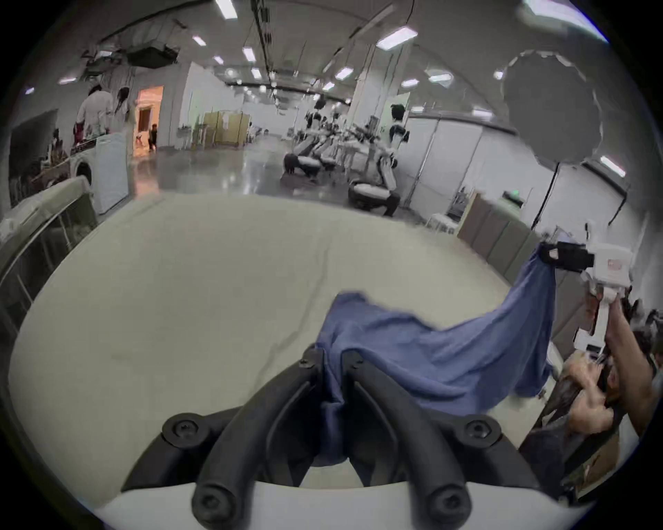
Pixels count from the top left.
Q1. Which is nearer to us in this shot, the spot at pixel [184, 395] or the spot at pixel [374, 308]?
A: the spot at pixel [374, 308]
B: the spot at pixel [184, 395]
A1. B

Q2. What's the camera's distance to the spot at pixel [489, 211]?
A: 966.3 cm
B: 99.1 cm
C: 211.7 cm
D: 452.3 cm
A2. B

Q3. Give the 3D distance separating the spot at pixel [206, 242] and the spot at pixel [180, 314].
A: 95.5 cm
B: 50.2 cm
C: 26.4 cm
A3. C

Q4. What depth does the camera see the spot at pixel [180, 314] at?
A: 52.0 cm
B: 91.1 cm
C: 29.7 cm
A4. C

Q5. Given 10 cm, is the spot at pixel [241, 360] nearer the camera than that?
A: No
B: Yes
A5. A

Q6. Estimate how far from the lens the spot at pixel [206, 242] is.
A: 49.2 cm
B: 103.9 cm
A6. A

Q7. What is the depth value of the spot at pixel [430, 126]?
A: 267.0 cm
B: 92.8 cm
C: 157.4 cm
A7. A

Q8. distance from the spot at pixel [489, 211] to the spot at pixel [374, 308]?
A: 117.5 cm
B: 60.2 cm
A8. A

